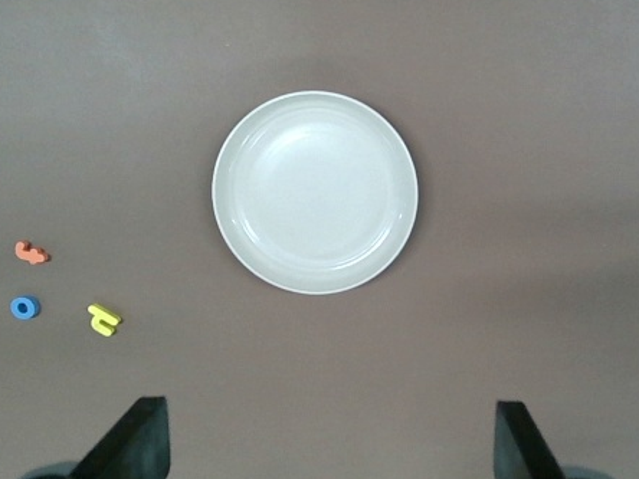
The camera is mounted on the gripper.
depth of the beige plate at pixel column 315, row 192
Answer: Approximately 55.6 centimetres
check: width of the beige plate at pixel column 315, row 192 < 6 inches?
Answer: No
